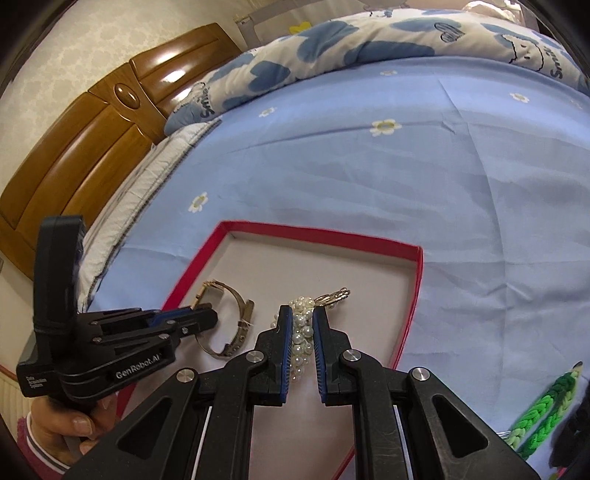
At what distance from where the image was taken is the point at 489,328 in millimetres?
106

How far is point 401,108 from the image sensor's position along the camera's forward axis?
0.281 metres

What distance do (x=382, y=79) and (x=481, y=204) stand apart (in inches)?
16.60

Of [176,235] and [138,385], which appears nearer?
[138,385]

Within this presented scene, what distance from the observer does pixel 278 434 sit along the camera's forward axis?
0.120 meters

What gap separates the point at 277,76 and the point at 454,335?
31.18 inches

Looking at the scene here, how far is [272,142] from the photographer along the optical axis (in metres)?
0.373

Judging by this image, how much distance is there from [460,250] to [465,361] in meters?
0.083

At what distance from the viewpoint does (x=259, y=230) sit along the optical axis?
228 mm

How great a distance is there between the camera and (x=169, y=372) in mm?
182

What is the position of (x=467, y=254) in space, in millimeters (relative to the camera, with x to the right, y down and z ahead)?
(128, 1, 139)

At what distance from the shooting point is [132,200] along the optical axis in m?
0.485

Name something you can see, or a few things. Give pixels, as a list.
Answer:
- pearl bracelet (301, 332)

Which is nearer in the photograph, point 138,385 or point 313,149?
point 138,385

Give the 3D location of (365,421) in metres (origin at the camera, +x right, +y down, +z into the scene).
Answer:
(0.017, 0.044, 0.046)

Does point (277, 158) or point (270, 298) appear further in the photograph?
point (277, 158)

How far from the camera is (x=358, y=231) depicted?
7.71 inches

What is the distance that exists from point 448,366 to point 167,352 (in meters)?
0.175
